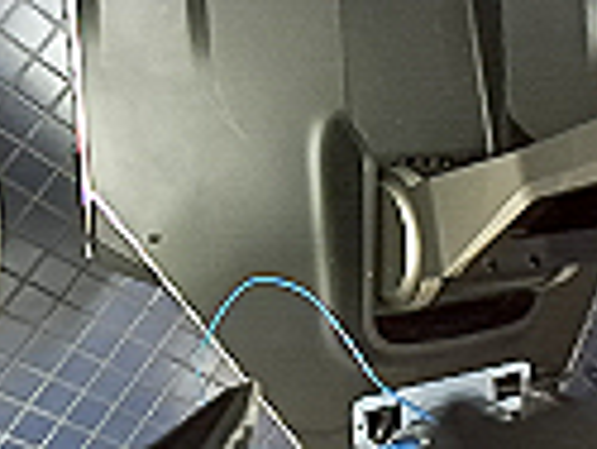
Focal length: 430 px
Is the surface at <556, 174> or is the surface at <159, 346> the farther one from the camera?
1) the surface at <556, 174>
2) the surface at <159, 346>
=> 2) the surface at <159, 346>
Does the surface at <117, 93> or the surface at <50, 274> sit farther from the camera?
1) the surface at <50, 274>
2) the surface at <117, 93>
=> 1) the surface at <50, 274>
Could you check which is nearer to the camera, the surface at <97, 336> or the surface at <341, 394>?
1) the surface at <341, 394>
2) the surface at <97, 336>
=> 1) the surface at <341, 394>
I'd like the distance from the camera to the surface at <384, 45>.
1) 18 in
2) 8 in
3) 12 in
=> 1) 18 in
